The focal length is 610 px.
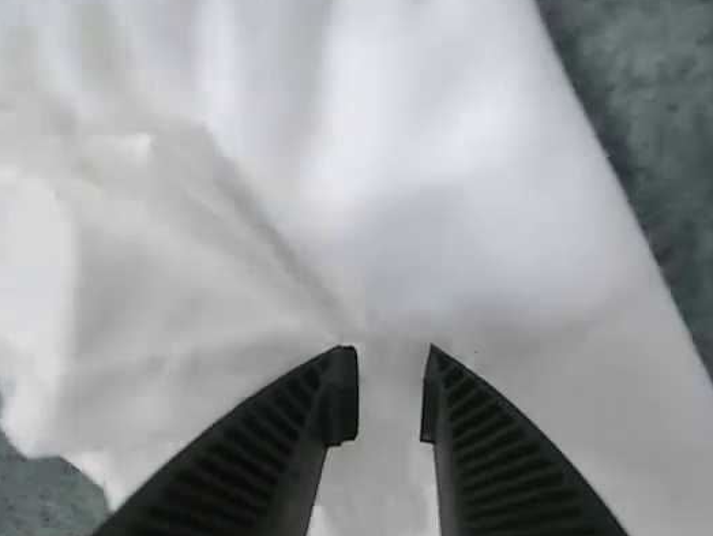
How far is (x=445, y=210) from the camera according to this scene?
0.11 meters

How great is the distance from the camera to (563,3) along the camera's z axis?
0.320ft

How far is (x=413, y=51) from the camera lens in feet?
0.34

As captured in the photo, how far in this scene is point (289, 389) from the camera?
11.3cm

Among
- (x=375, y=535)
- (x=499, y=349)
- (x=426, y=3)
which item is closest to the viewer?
(x=426, y=3)

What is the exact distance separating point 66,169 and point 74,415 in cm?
5.2

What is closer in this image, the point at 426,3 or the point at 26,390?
the point at 426,3

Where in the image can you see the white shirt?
[361,184]

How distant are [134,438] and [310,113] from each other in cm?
8.0

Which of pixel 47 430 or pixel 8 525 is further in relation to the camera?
pixel 8 525

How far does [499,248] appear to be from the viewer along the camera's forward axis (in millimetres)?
112

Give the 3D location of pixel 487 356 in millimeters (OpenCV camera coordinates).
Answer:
(26, 18, 122)

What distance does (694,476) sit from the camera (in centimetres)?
13.1

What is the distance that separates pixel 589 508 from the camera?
8.5 centimetres

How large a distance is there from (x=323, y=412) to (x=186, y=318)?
0.109 feet

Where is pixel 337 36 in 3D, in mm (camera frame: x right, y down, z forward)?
(-3, -39, 103)

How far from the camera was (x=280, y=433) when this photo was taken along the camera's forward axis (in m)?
0.10
